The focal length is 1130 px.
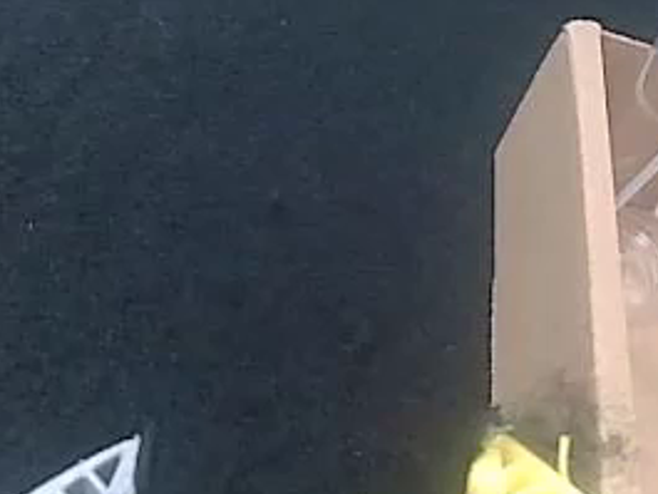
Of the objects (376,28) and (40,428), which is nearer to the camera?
(40,428)

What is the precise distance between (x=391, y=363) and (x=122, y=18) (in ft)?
0.397

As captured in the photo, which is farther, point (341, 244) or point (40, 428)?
point (341, 244)

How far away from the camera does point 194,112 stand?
0.937ft

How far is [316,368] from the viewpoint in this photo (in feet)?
0.806

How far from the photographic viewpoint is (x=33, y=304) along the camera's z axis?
232mm

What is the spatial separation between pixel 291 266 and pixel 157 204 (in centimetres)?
3.4

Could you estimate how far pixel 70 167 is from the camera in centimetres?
26.0

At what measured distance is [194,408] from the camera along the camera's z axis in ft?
0.750

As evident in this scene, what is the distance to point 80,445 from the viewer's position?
0.216 meters

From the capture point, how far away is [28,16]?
290 millimetres

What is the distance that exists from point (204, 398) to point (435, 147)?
4.34 inches

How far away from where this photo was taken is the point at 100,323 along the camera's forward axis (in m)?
0.235

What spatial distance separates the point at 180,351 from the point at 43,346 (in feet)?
0.093

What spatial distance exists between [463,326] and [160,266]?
0.239 ft

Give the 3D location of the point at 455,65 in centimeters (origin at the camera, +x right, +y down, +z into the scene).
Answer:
(3.7, -5.3, 33.4)

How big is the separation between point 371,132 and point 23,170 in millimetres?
95

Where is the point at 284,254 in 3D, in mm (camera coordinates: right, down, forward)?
(-10, 2, 264)

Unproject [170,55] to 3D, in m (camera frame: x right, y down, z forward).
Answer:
(-0.042, -0.051, 0.297)

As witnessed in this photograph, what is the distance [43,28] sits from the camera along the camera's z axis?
288mm
